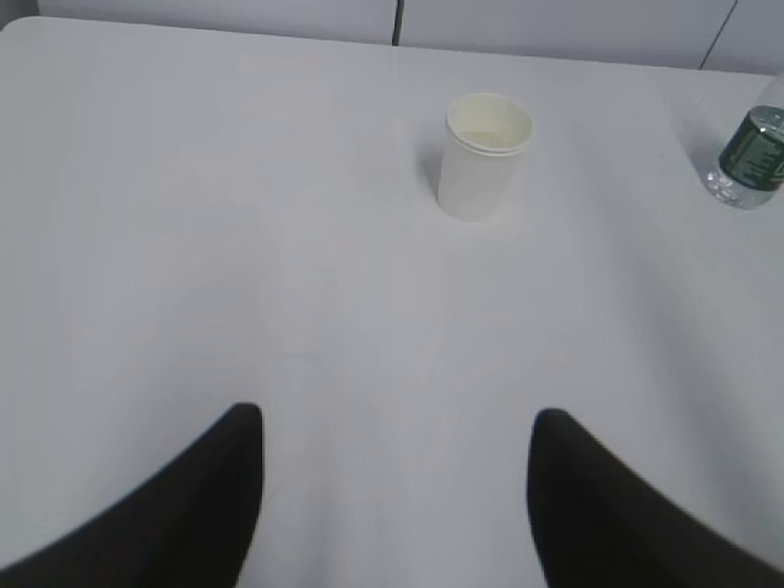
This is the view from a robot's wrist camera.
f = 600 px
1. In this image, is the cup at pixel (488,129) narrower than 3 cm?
nope
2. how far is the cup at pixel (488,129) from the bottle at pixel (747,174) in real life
approx. 23.0 cm
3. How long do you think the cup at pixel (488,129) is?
approx. 10.6 cm
